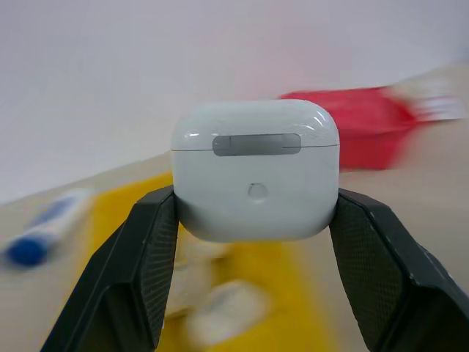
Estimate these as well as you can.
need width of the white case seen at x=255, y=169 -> 5.1 cm
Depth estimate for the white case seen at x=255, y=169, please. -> 8.7 cm
